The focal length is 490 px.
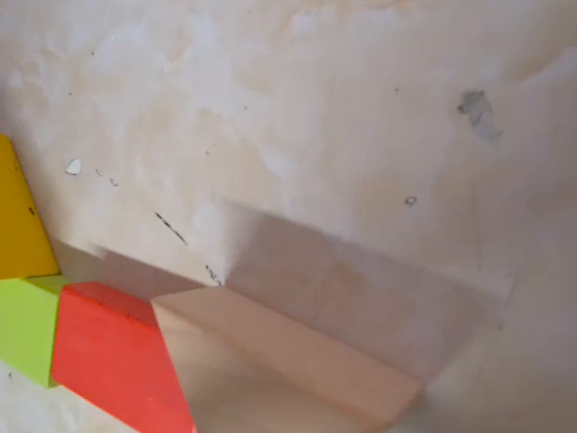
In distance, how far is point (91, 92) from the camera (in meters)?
0.162

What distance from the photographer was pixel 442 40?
11.2 centimetres

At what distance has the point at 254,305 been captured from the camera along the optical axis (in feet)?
0.414

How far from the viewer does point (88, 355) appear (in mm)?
138

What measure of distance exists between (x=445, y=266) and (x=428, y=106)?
0.033m

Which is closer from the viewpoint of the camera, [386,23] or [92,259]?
[386,23]

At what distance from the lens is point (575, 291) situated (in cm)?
9.9

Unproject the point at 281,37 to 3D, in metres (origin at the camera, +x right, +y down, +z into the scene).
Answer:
(-0.003, -0.043, 0.130)

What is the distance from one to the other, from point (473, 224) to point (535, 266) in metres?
0.014

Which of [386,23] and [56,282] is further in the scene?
[56,282]

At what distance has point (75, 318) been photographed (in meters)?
0.141

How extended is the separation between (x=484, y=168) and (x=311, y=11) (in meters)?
0.055

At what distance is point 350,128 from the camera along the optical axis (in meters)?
0.120

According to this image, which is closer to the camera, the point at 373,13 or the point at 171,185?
the point at 373,13

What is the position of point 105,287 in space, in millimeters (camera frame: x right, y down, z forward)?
(-60, 22, 151)

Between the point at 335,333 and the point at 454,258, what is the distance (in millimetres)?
32

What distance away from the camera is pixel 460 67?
0.110 metres
